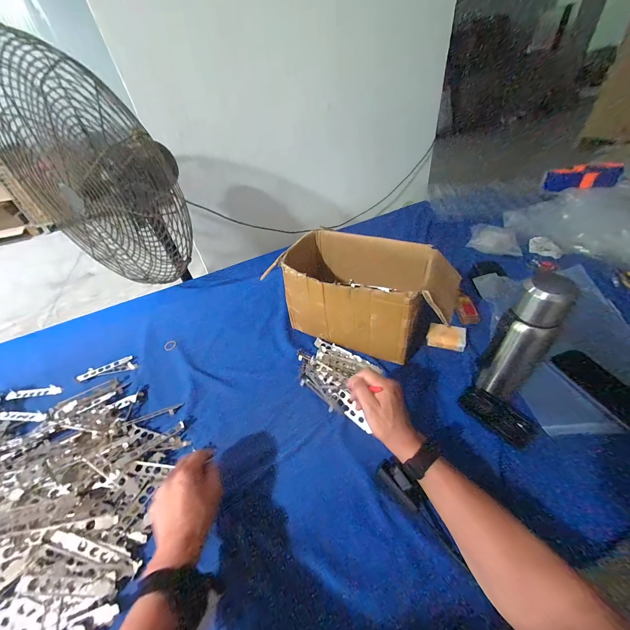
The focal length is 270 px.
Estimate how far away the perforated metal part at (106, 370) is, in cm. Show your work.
Edges: (75, 377), (136, 362)
True size ≈ 15.8 cm
Apparent size = sqrt((136 - 75)^2 + (377 - 362)^2) = 63 px
Depth = focal length * true size / apparent size = 270 * 15.8 / 63 = 67.7 cm
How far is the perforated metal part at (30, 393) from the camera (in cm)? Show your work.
Edges: (4, 396), (62, 388)
True size ≈ 14.2 cm
Apparent size = sqrt((62 - 4)^2 + (396 - 388)^2) = 59 px
Depth = focal length * true size / apparent size = 270 * 14.2 / 59 = 65.0 cm
